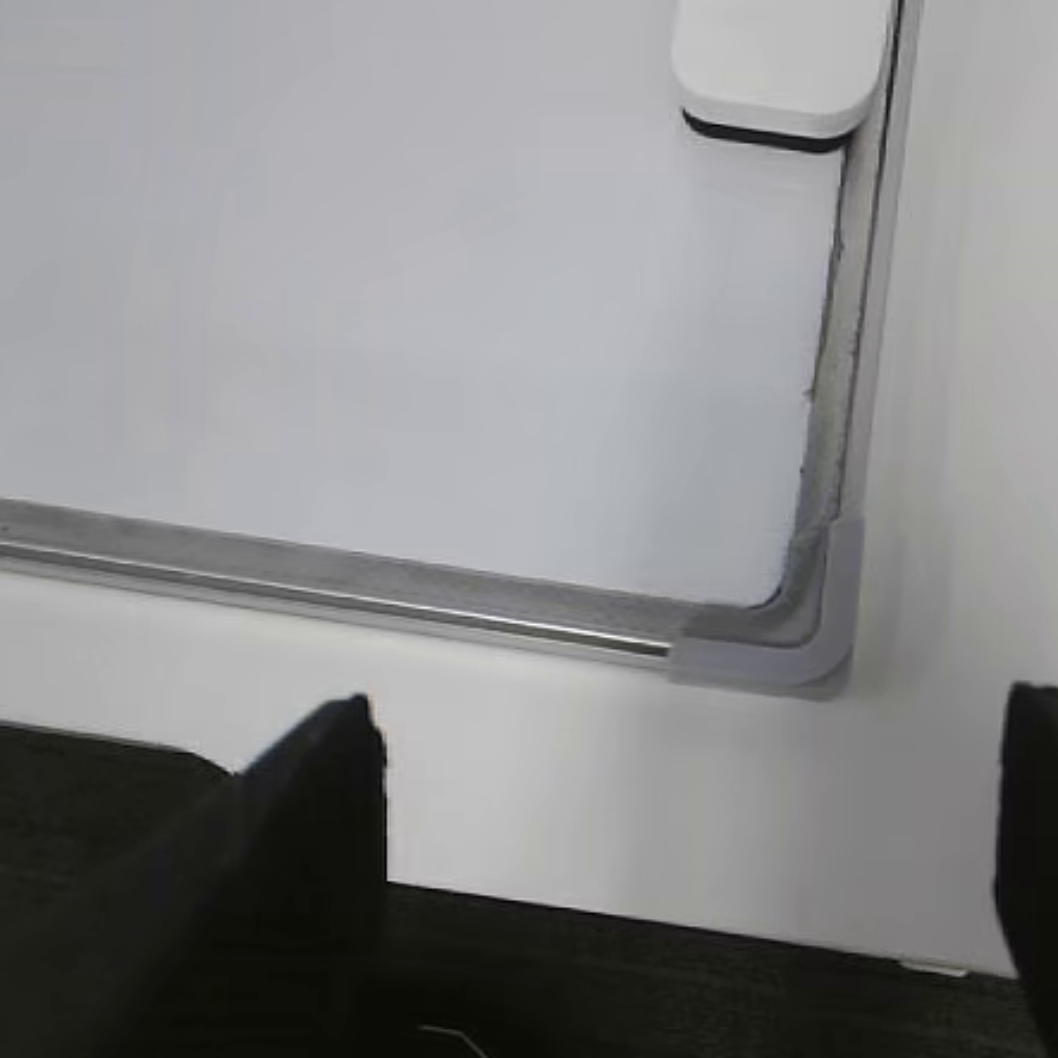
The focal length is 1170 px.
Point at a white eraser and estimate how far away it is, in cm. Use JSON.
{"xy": [770, 65], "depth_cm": 35.5}
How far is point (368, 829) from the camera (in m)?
0.114
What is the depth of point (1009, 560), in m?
0.319
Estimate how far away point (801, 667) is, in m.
0.293
